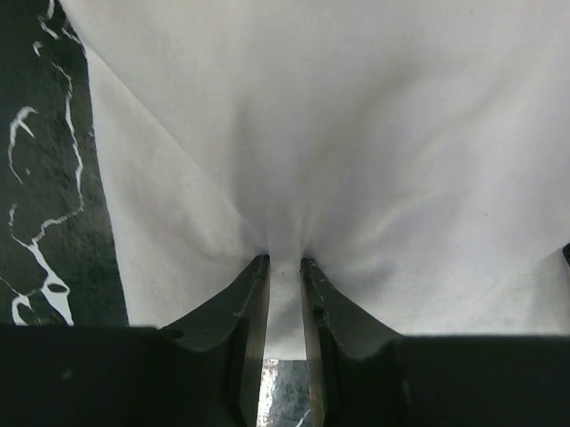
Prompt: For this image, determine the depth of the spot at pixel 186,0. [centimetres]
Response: 11.3 cm

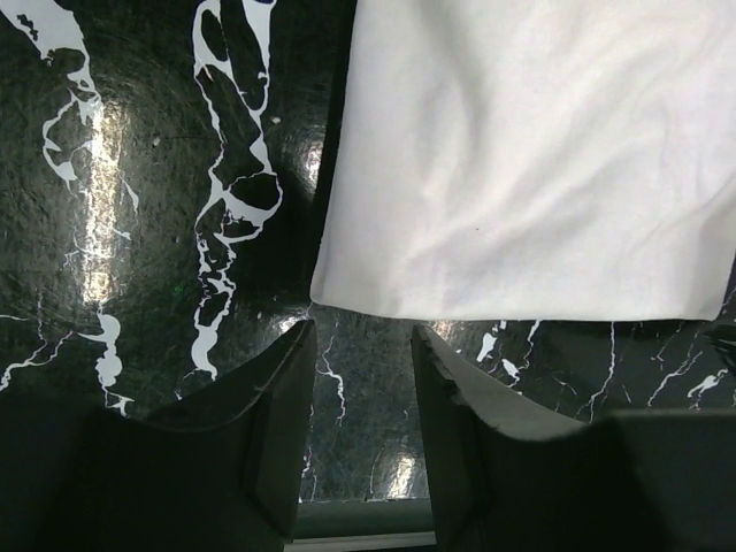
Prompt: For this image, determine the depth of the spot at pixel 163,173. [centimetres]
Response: 14.9 cm

